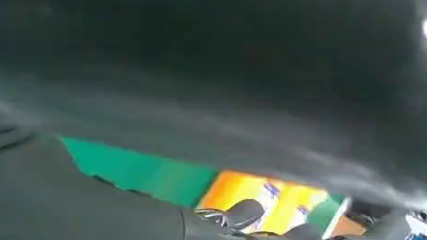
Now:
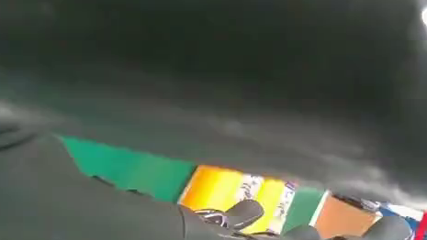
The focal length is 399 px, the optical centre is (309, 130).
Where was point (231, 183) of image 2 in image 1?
hidden
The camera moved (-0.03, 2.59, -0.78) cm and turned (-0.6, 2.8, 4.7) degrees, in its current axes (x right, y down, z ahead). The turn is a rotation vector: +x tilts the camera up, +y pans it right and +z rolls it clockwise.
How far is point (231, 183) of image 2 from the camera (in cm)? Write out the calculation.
Match in image 1: hidden, so can't triangulate
Depth ≈ 41.8 cm
